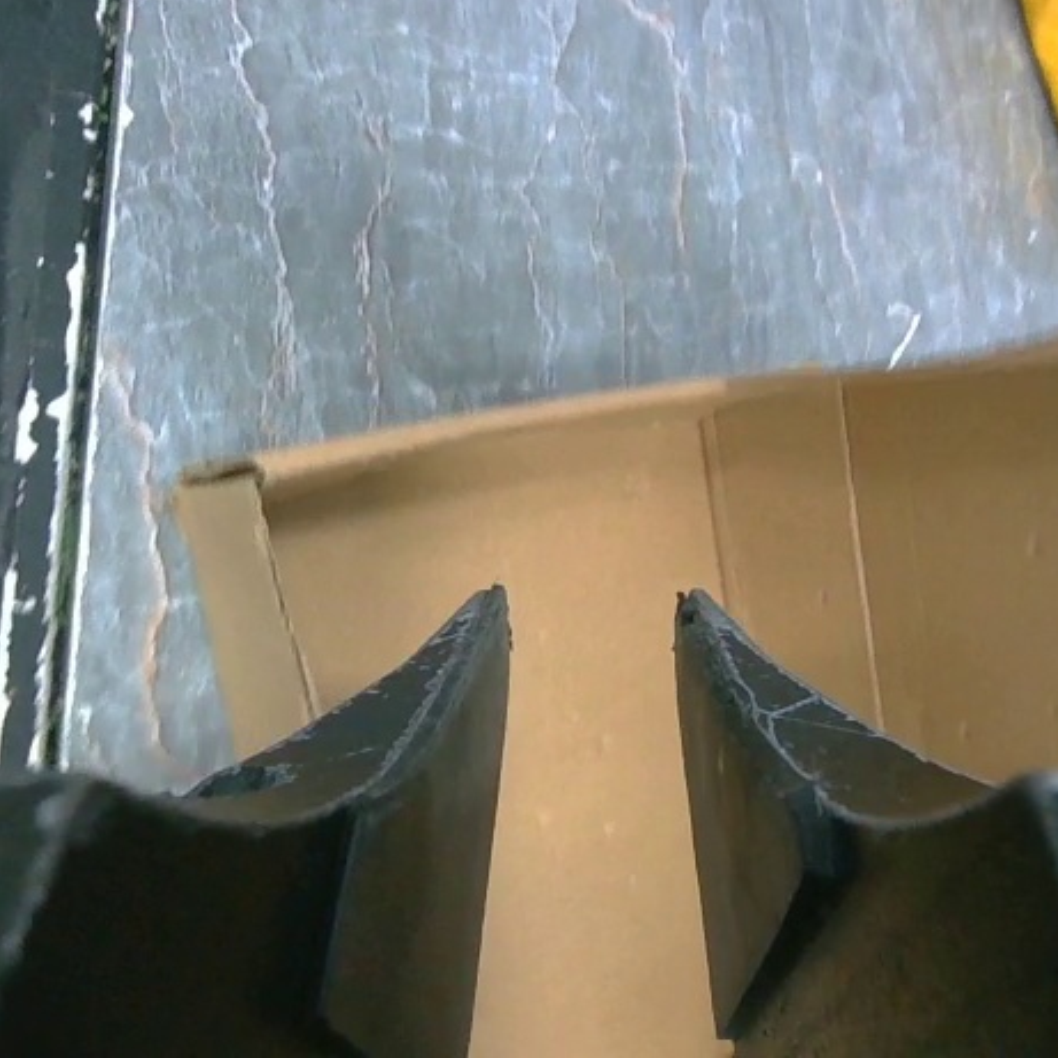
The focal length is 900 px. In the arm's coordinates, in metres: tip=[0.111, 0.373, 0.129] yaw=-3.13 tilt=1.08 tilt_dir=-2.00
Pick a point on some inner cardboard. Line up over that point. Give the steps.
Inner cardboard: at (1013, 531)
Spot straight below the gripper: (315, 583)
Offset right in the image: about 0.136 m
Offset up in the image: about 0.014 m
Image right, in the arm's axes = (cos(yaw), sin(yaw)) = (cos(-3.13), sin(-3.13)) = (-1.000, -0.012)
Image up, in the arm's axes = (-sin(yaw), cos(yaw)) = (0.012, -1.000)
Move = offset right * image right + offset up * image up = 0.136 * (-1.000, -0.012) + 0.014 * (0.012, -1.000) = (-0.136, -0.016) m
Goal = tip + move = (0.111, 0.373) + (-0.136, -0.016) = (-0.025, 0.357) m
Distance to move = sqrt((-0.136)^2 + (-0.016)^2) = 0.137 m
Already lined up (within 0.02 m)? 0.137 >= 0.02, so no
